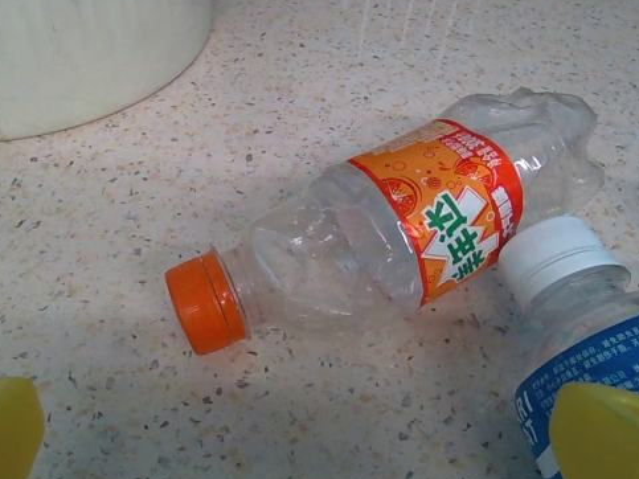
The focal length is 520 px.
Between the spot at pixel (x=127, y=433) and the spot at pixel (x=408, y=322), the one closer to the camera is the spot at pixel (x=127, y=433).
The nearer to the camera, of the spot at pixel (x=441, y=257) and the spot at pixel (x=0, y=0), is the spot at pixel (x=441, y=257).
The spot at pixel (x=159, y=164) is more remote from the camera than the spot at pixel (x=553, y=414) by 13.3 centimetres.
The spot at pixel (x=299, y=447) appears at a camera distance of 15.7 centimetres.
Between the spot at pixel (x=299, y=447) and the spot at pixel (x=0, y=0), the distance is 19.3 centimetres.
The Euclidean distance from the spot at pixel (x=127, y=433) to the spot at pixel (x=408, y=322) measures 10.1 centimetres.
